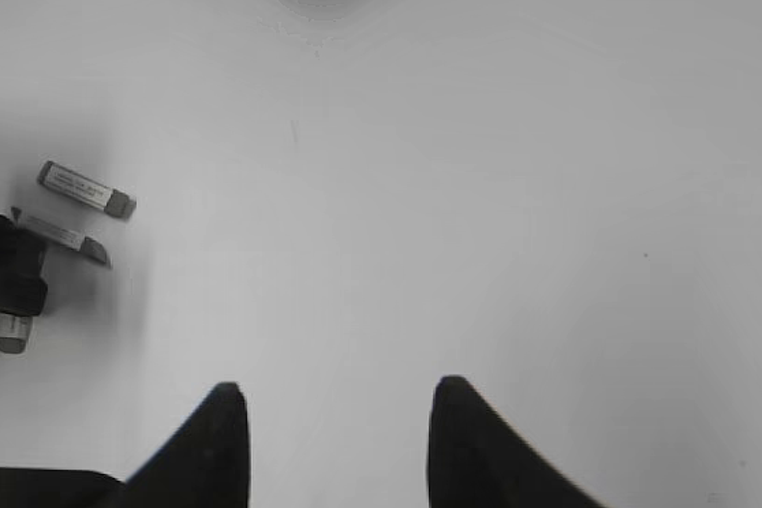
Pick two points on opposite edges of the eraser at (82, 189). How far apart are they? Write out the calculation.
Physical size ≈ 6.2 cm
Edges: (41, 171), (133, 211)
Size in the image = √((133 - 41)² + (211 - 171)²) = 100 px
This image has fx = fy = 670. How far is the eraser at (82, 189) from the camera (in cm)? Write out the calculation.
Depth = focal length × physical size / size in the image = 670 × 6.2 / 100 = 41.5 cm
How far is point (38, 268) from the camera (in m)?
0.403
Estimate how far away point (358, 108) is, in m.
0.431
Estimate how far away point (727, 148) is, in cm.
41.1
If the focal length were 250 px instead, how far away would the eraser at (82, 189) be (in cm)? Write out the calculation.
Depth = focal length × physical size / size in the image = 250 × 6.2 / 100 = 15.5 cm
